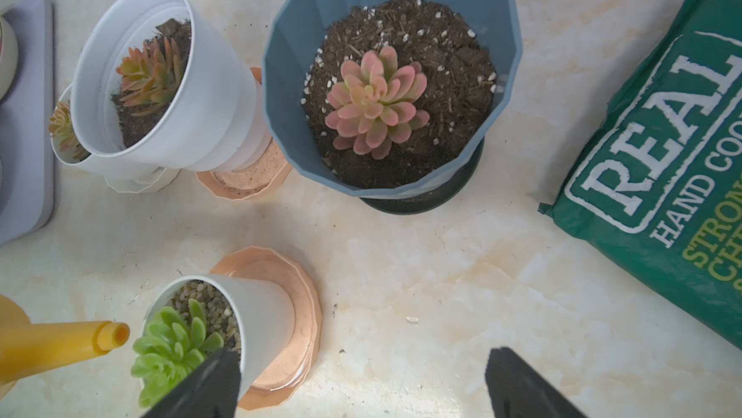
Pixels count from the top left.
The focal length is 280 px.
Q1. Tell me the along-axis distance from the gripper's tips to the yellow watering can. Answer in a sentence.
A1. The along-axis distance from the fingertips to the yellow watering can works out to 4.4 cm.

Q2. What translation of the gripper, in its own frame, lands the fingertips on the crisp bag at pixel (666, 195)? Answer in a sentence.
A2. The displacement from the fingertips to the crisp bag in the end-effector frame is 19.1 cm to the right, 0.5 cm up and 9.8 cm forward.

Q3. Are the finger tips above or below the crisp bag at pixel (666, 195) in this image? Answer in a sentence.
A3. The finger tips appear below the crisp bag at pixel (666, 195) in the image.

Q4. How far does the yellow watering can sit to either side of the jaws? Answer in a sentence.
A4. Measured left/right from the fingertips, the yellow watering can sits 18.3 cm to the left.

